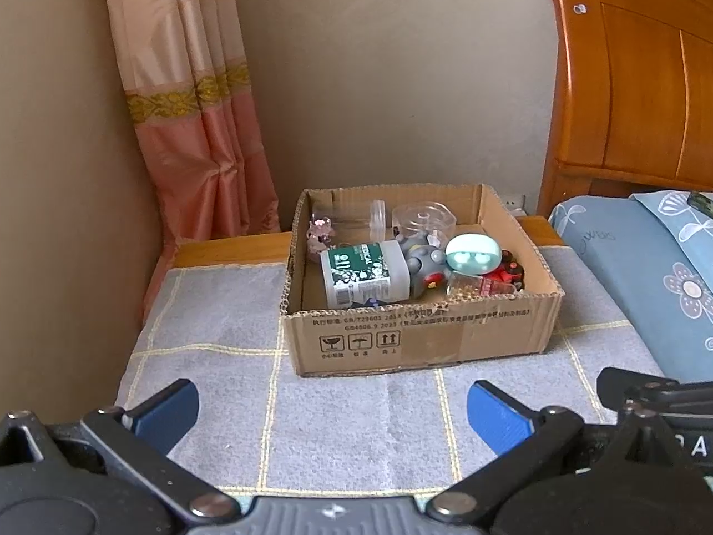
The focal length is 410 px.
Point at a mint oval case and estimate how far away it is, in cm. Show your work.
Location: (474, 253)
Endpoints: (474, 233), (474, 277)
Size in pixels = 277 - 233 = 44 px
True size ≈ 4.4 cm
Distance from the camera = focal length * true size / size in pixels = 410 * 4.4 / 44 = 41.0 cm
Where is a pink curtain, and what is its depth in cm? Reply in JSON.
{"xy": [194, 135], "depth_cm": 66.3}
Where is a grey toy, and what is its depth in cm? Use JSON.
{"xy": [424, 257], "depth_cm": 40.1}
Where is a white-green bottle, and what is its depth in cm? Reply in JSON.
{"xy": [363, 274], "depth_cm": 37.5}
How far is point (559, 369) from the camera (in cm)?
32.9
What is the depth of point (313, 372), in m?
0.33
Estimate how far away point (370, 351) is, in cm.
32.1
